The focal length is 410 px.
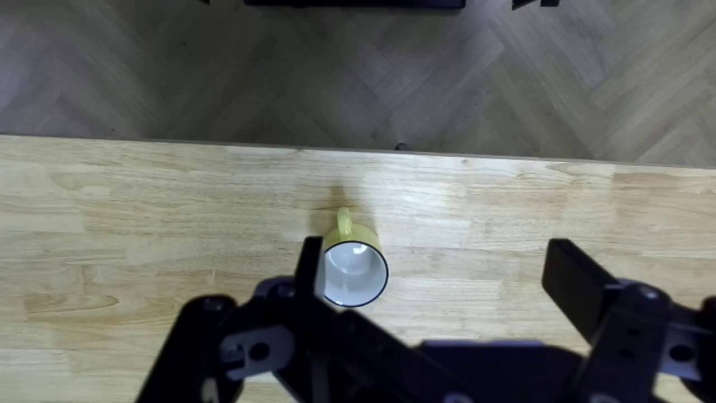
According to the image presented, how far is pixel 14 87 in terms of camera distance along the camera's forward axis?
1201mm

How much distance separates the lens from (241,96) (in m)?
1.228

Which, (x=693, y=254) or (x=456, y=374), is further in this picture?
(x=693, y=254)

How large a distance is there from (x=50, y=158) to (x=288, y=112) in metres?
0.744

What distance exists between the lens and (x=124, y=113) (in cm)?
123.0

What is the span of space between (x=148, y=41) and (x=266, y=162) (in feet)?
2.859

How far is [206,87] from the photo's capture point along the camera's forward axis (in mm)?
1218

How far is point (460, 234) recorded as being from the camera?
61.1 cm

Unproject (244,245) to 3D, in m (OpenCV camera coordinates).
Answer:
(-0.172, 0.062, 0.608)

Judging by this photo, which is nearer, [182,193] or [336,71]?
[182,193]

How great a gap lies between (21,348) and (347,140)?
0.903 m

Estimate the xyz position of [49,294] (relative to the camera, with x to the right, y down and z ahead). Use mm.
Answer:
(-472, 137, 625)

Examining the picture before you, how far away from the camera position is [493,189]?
0.591m

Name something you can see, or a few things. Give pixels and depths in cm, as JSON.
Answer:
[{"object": "yellow mug", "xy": [358, 275], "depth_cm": 61.3}]

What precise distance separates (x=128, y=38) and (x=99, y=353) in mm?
911

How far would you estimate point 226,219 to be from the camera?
0.595 meters

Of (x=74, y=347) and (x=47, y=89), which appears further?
(x=47, y=89)

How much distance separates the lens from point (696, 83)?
1246mm
